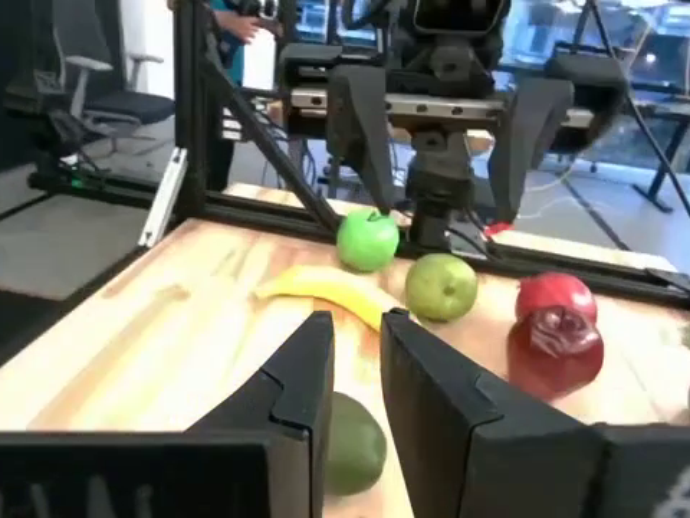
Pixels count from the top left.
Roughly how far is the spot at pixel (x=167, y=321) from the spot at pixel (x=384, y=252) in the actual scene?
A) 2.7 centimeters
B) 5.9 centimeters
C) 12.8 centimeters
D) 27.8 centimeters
D
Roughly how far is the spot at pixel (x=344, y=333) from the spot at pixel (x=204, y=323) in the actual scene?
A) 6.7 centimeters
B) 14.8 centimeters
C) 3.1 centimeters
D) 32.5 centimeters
B
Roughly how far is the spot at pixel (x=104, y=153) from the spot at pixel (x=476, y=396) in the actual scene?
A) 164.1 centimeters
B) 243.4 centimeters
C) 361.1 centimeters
C
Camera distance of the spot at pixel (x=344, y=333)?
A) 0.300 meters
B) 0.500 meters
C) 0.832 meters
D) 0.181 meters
B
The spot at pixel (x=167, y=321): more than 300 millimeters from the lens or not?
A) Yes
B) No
A
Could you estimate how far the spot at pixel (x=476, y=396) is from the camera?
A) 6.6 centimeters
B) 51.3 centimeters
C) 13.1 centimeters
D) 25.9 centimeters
A
